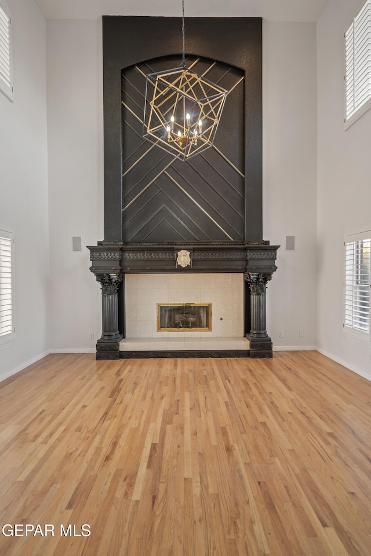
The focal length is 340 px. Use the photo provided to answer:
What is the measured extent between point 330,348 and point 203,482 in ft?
13.6

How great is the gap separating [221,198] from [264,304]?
6.79 ft

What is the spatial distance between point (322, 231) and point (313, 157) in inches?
55.5

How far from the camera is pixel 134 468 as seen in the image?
7.82 ft

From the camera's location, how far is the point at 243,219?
20.2ft

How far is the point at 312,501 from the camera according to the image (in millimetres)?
2016

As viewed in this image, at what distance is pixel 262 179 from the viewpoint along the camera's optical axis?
6109 millimetres

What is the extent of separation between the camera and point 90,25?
609cm

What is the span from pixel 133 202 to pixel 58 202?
1.39m

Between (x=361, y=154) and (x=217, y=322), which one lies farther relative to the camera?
(x=217, y=322)

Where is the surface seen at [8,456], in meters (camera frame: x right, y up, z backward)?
(-1.34, -1.36, -2.56)

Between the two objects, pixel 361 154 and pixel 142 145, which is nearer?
pixel 361 154

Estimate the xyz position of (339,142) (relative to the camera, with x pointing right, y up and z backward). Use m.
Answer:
(2.44, 2.15, -5.33)

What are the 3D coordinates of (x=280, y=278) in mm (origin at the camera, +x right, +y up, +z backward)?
(1757, -5, -6211)

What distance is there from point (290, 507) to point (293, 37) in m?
7.26

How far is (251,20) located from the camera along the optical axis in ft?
19.8

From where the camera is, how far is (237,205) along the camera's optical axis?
20.1ft

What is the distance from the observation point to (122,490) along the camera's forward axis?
2135mm

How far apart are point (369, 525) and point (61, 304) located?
18.0ft

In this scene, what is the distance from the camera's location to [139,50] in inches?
235
